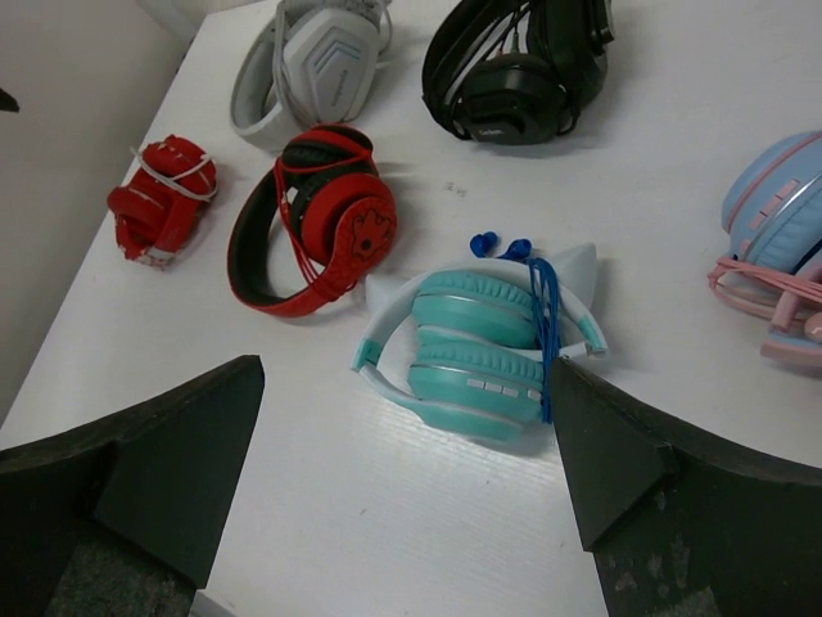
Input: Hey, is the red headphones near [341, 215] within 53 cm of your fingertips right now?
[1] Yes
[2] No
Output: [1]
Input: how far is the earcup near [480, 305] in front of gripper along the direction its pointing
[1] 11.8 cm
[2] 23.1 cm
[3] 88.8 cm
[4] 45.3 cm
Output: [1]
Input: am i left of the earcup near [480, 305]
[1] Yes
[2] No
Output: [1]
